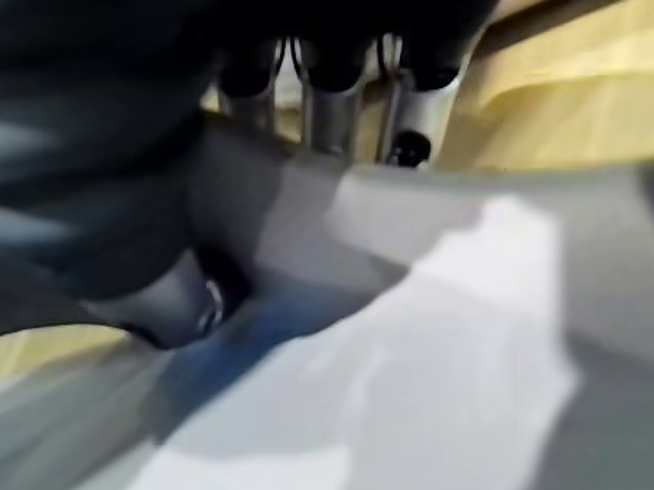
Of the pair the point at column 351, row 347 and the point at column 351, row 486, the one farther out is the point at column 351, row 347.
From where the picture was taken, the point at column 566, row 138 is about 18.3 cm away.
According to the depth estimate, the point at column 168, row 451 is 7.5 cm from the camera.
